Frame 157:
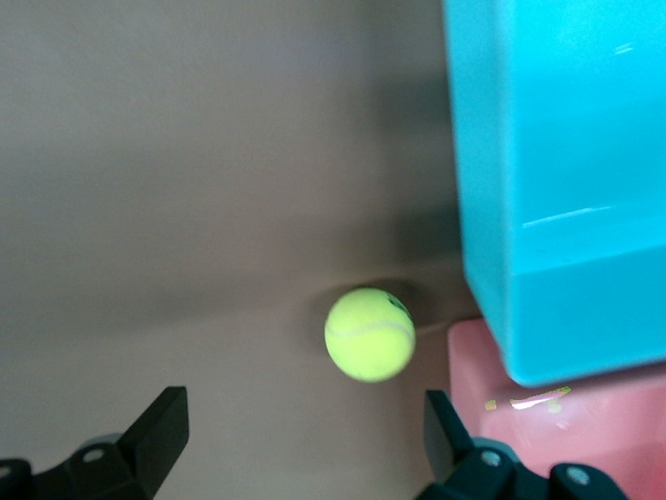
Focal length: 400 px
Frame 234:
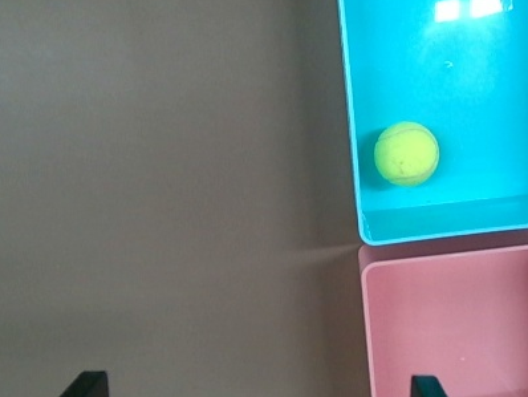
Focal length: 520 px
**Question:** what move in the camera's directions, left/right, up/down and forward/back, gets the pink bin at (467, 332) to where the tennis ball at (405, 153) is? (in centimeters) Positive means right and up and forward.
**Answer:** -9, 20, -9

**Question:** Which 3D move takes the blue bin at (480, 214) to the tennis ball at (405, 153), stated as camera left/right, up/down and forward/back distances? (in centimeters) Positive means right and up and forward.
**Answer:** -8, 6, 0

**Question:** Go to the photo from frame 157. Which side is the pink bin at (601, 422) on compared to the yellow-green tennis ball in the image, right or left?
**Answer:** right

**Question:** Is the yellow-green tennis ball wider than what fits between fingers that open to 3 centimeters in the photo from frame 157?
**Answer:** Yes.

